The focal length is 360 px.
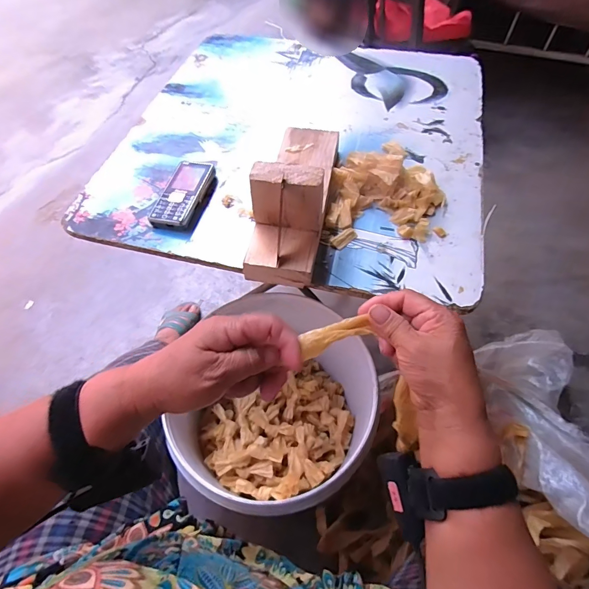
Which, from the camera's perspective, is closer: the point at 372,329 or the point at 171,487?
the point at 372,329

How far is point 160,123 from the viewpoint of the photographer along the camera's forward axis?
63.7 cm

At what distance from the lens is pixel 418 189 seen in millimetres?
507

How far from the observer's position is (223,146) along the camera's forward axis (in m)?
0.60

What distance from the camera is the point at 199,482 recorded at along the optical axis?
0.44 meters

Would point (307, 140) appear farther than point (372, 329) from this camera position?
Yes

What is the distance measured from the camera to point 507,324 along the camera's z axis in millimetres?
996

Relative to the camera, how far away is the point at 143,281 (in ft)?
3.47

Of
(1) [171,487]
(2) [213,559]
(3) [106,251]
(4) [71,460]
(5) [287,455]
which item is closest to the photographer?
(4) [71,460]

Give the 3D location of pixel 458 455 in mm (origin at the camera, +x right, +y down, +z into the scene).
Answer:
(120, 118, 266)

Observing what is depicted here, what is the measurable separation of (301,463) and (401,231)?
1.227 feet

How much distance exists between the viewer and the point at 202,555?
1.105ft

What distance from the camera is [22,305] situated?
1017mm

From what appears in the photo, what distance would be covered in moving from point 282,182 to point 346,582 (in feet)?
1.40

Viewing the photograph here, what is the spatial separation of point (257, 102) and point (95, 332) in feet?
2.31

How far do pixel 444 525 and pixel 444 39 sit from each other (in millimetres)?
1306

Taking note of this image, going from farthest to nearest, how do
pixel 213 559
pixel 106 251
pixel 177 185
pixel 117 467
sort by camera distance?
pixel 106 251
pixel 177 185
pixel 213 559
pixel 117 467

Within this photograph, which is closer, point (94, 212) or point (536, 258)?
point (94, 212)

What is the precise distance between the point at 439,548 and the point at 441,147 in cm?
53.9

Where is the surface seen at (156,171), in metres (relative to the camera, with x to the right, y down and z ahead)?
(-0.217, -0.194, 0.572)

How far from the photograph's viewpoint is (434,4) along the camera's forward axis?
3.949 ft

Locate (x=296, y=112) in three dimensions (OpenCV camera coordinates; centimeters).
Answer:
(0.4, -32.4, 64.3)

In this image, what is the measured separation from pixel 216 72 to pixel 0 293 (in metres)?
0.87
